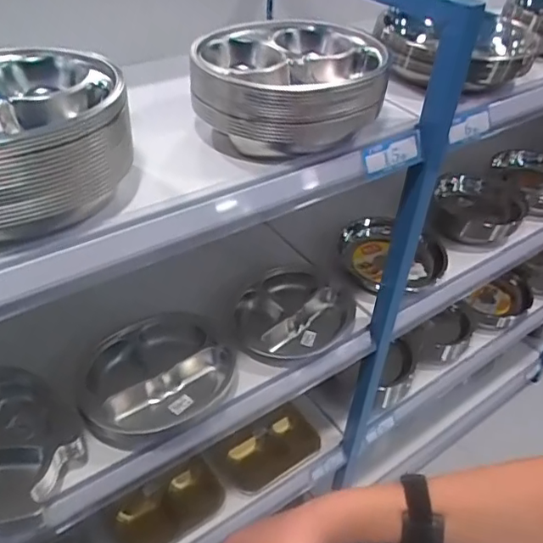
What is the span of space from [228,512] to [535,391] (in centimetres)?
128.6

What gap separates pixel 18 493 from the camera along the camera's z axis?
68.8 cm

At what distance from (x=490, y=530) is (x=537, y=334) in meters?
1.471

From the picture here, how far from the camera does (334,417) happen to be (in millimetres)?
1196

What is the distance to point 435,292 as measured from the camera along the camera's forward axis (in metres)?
1.005

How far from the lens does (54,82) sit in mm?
546

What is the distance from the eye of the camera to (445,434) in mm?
1699

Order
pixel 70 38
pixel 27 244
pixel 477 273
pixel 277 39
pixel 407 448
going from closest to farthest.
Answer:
1. pixel 27 244
2. pixel 277 39
3. pixel 70 38
4. pixel 477 273
5. pixel 407 448

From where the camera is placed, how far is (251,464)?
1119 millimetres

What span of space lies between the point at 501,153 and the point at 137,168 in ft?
3.192

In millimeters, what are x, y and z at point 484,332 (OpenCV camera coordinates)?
(540, 154, 1399)

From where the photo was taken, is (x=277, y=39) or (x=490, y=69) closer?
(x=277, y=39)

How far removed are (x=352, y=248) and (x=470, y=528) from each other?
2.162 ft

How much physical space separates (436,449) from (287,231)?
1031mm

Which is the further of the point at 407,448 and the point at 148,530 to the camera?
the point at 407,448

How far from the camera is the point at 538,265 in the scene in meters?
1.587

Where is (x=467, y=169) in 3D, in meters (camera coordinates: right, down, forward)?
(0.451, -0.235, 1.270)

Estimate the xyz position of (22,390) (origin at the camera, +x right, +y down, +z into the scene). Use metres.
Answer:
(-0.340, 0.163, 0.754)

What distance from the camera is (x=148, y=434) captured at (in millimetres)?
727

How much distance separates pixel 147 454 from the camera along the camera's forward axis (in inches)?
29.47

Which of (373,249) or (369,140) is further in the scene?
(373,249)

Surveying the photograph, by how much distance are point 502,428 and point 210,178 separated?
165.9 cm

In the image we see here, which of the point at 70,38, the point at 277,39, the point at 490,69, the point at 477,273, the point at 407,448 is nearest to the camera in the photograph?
the point at 277,39
